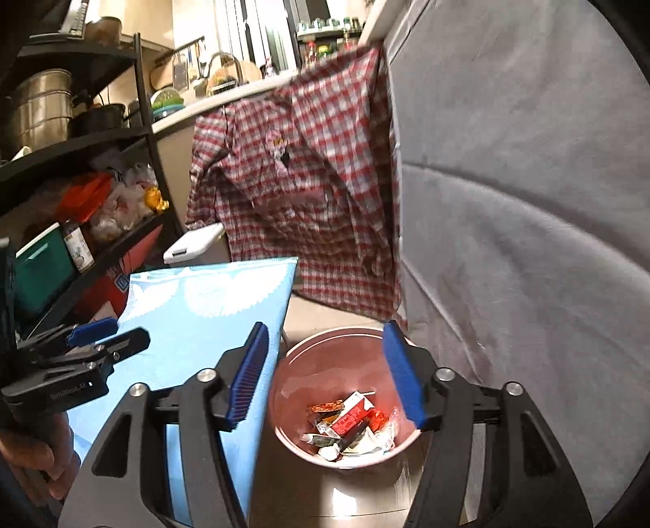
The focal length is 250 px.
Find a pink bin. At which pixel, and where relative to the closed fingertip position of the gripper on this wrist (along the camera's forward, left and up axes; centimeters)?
(325, 365), offset (31.9, 0.1, -15.2)

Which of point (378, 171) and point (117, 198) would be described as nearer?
point (378, 171)

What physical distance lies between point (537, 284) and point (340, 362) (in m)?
0.392

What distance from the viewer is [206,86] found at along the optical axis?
42.31 inches

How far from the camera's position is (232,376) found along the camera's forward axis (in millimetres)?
80

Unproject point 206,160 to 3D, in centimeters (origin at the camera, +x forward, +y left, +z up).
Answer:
(75.1, 41.7, 37.4)

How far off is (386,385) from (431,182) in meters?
0.376

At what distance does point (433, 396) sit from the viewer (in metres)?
0.068

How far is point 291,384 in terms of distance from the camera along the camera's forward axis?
0.400 m

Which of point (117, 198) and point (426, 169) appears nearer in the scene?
point (426, 169)

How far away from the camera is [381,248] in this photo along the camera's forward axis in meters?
0.585

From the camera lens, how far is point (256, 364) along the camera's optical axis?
98 millimetres

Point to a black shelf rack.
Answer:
[81, 142]

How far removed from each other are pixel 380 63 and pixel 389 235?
38.7cm

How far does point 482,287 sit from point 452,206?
9.8cm

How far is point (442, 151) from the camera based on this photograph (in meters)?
0.241

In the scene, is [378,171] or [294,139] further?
[294,139]

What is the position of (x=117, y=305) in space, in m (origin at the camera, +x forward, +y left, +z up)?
(0.596, 0.676, -0.127)

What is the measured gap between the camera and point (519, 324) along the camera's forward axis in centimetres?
14.0
